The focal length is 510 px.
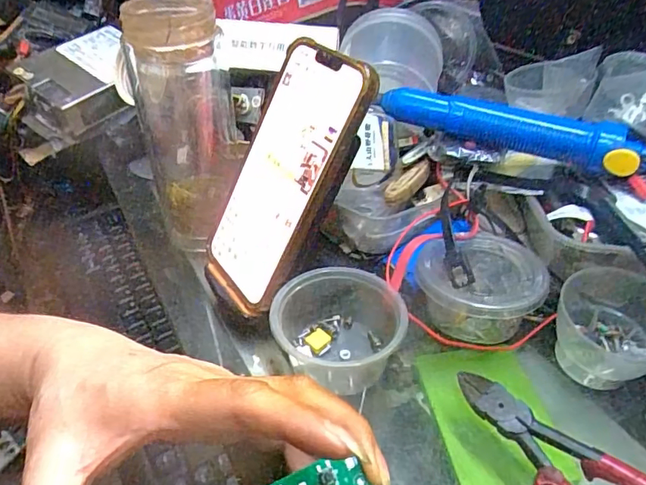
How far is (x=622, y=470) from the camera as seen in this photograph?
0.240 meters

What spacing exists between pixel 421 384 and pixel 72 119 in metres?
0.430

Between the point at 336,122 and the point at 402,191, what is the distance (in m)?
0.094

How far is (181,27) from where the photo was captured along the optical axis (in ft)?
0.992

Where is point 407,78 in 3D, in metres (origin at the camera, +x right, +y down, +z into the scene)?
(0.065, -0.125, 0.386)

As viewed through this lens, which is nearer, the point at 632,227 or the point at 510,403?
the point at 510,403

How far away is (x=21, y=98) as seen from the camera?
524 mm

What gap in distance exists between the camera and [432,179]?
38.9 centimetres

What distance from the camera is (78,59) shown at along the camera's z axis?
1.798ft

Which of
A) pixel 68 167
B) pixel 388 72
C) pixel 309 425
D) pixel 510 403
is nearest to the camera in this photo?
pixel 309 425

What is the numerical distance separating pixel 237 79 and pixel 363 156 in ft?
0.506

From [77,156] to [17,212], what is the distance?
0.406 ft

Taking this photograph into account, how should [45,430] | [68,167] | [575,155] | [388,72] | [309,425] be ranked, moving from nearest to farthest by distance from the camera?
1. [309,425]
2. [45,430]
3. [575,155]
4. [388,72]
5. [68,167]

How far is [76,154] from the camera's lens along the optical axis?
21.22 inches

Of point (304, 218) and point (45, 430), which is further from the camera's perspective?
point (304, 218)

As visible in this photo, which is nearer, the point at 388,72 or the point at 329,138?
the point at 329,138

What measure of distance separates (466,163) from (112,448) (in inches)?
11.02

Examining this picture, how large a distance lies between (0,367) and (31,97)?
0.354 m

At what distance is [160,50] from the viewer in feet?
1.010

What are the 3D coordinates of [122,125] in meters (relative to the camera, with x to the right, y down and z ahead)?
(-0.199, -0.116, 0.504)

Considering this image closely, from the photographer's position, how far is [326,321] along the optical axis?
335 millimetres

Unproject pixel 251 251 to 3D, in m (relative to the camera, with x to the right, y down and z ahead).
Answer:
(-0.046, 0.006, 0.330)

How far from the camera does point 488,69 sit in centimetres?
45.8
